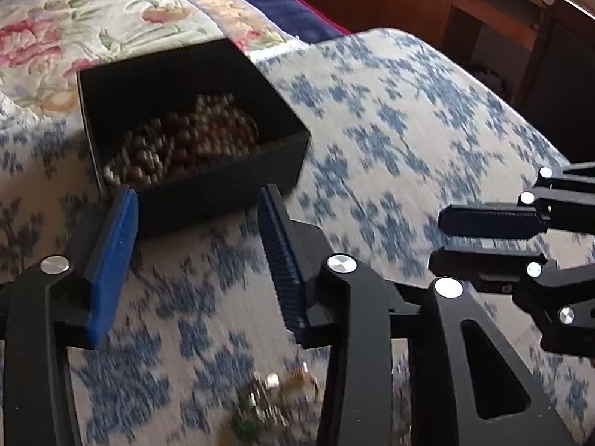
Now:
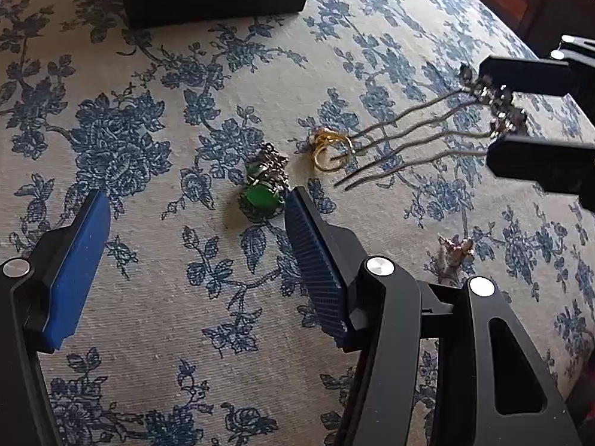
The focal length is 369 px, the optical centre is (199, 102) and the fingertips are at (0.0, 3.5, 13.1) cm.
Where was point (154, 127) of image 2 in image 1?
[153, 363]
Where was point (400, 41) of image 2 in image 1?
[402, 197]
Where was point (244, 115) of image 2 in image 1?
[235, 342]
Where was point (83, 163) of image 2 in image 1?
[96, 400]
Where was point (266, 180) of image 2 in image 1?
[255, 410]
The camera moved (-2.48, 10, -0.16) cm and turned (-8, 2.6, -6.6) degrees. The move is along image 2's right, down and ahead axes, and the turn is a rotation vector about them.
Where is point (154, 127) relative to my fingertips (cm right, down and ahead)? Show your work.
Match in image 1: (153, 363)
Lens distortion: too large to triangulate
Estimated depth ≈ 17.7 cm
Right of the camera = (x − centre x) × depth / focal length = (154 − 199) × 17.7 / 369 = -2.2 cm
Down from the camera = (y − centre y) × depth / focal length = (127 − 102) × 17.7 / 369 = 1.2 cm
From the fingertips = (right, down, depth) − fingertips = (-2.2, 1.2, 17.7) − (0.0, 3.5, 13.1) = (-2.2, -2.3, 4.6) cm
Is that point where the fingertips would close? no
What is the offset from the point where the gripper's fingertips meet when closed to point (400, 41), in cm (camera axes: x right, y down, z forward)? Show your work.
Match in image 1: (402, 197)
Lens distortion: too large to triangulate
Estimated depth ≈ 25.4 cm
Right of the camera ≈ 15.7 cm
Down from the camera ≈ -4.8 cm
From the fingertips = (right, down, depth) − fingertips = (15.7, -4.8, 25.4) − (0.0, 3.5, 13.1) = (15.7, -8.3, 12.3) cm
Is that point where the fingertips would close? no
